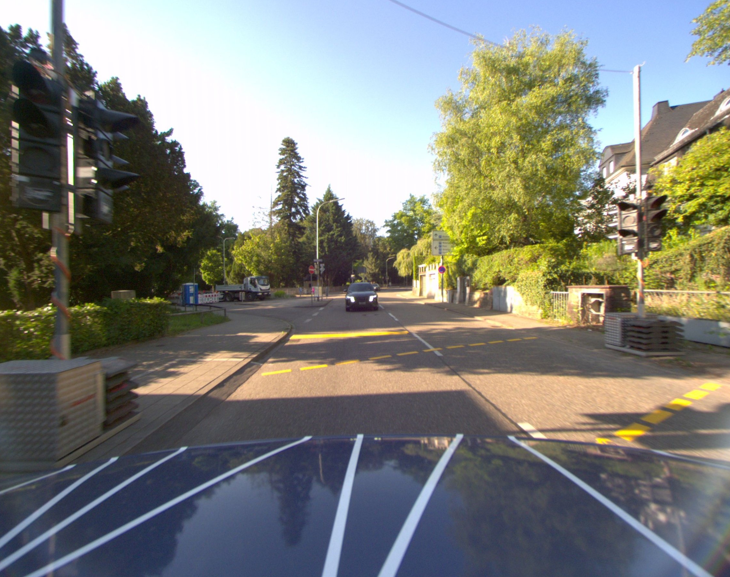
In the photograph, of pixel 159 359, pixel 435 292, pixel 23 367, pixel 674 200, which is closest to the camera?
pixel 23 367

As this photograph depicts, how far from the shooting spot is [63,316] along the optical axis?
566 cm

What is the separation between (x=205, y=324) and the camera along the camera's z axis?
11.8 m

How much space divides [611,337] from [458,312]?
9508mm

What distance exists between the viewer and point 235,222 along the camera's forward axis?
68.7m

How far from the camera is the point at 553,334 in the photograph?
923 cm

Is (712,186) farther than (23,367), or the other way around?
(712,186)

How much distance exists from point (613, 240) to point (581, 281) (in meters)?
5.63

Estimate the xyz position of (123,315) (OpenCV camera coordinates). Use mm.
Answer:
(-5760, 644, 6907)

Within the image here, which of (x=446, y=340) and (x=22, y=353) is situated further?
(x=446, y=340)

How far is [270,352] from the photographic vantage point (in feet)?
23.8

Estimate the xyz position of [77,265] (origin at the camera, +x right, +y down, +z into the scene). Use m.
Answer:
(-6.30, -0.50, 6.34)

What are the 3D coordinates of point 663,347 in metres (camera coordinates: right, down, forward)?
(5.90, 1.17, 5.92)

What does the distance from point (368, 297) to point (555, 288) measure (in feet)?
29.8

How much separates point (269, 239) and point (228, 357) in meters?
42.9

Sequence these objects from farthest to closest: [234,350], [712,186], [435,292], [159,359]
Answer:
1. [435,292]
2. [712,186]
3. [234,350]
4. [159,359]

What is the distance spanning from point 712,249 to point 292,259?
4408 centimetres

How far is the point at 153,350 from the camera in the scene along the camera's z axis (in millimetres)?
7265

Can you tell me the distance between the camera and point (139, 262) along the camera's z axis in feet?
25.2

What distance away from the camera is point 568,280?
11402 millimetres

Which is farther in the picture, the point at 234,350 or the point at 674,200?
the point at 674,200

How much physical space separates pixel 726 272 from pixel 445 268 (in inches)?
540

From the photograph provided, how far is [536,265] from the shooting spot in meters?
12.6
